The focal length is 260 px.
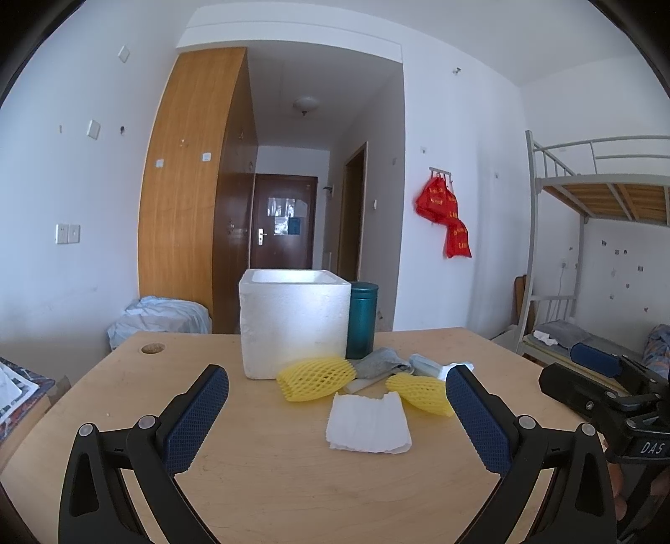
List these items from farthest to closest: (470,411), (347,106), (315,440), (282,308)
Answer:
1. (347,106)
2. (282,308)
3. (315,440)
4. (470,411)

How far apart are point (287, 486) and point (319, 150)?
458.5 cm

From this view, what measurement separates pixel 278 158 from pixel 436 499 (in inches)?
177.75

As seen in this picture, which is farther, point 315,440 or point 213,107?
point 213,107

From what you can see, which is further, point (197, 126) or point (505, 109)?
point (505, 109)

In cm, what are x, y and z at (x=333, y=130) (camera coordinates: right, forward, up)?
(-4.7, 311.4, 226.0)

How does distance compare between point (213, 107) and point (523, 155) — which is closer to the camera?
point (213, 107)

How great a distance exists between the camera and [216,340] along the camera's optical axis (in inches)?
21.26

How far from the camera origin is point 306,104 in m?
2.33

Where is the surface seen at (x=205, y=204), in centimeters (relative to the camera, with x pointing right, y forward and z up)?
(-86.9, 148.9, 58.1)

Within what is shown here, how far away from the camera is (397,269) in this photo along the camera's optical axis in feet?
5.98

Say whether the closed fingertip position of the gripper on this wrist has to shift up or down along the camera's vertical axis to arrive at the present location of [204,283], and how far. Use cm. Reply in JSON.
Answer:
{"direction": "up", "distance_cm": 9.0}

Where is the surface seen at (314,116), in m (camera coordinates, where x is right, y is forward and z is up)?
(-0.278, 2.684, 2.204)

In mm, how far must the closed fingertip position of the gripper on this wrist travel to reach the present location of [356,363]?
330

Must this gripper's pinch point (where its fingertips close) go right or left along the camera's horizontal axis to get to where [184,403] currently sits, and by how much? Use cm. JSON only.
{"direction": "left", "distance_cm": 5.4}

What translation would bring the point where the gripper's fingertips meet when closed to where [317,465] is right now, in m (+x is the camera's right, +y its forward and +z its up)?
(-0.021, 0.102, -0.153)

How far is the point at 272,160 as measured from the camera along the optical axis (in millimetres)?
3815

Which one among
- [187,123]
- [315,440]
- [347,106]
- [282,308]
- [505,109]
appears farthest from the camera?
[347,106]

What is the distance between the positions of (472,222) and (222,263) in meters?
2.09

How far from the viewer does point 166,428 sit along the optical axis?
6.1 centimetres

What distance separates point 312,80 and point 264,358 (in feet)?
8.56

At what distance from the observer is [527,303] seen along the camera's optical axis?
133.6 centimetres

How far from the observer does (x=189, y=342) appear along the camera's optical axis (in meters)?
0.51

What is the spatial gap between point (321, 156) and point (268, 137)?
40.29 inches

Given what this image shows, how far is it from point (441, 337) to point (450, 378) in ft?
2.01

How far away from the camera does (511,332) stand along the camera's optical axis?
1992 mm

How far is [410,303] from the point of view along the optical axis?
1.86m
